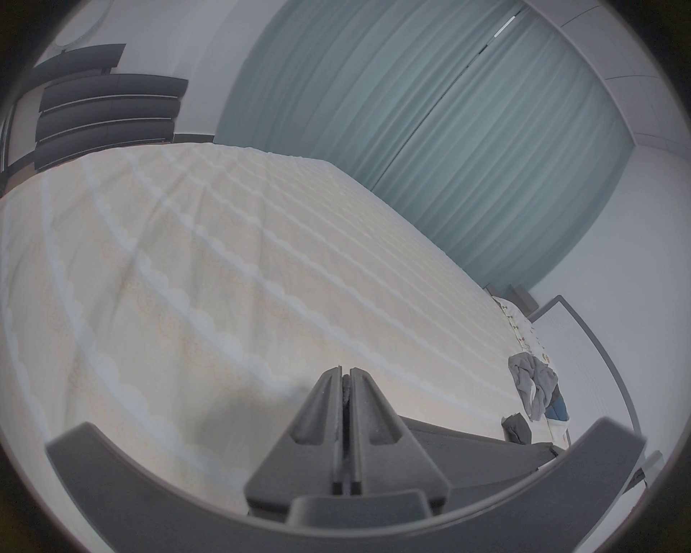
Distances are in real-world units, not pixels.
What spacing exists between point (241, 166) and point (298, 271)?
1.082 feet

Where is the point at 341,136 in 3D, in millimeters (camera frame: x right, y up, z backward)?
(-26, 991, -1132)

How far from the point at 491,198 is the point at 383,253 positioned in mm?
1212

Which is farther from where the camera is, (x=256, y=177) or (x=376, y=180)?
(x=376, y=180)

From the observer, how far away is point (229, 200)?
249 millimetres

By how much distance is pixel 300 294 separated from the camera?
209 mm

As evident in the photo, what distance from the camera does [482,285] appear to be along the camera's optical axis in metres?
1.413

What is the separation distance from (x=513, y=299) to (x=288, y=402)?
206.9 centimetres

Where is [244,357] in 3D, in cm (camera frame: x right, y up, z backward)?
(-7.9, -6.4, -13.0)

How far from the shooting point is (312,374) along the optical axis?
0.153 m

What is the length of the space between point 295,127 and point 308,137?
150 millimetres

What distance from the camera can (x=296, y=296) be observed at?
0.667 feet

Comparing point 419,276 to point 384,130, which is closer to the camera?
point 419,276

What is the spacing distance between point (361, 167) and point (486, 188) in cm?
88.9

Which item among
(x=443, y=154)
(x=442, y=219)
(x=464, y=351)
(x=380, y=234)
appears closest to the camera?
(x=464, y=351)

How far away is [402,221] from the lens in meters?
0.941

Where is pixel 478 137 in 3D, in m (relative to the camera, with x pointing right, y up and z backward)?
(0.871, 0.909, -0.867)

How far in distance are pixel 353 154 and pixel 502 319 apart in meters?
1.425

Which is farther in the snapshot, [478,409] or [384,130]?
[384,130]

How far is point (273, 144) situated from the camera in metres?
1.304

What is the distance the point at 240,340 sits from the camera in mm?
136

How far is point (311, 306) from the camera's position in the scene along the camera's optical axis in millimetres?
206

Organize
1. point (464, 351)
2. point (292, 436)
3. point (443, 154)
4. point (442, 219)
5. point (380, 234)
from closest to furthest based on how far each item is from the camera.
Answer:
point (292, 436), point (464, 351), point (380, 234), point (443, 154), point (442, 219)
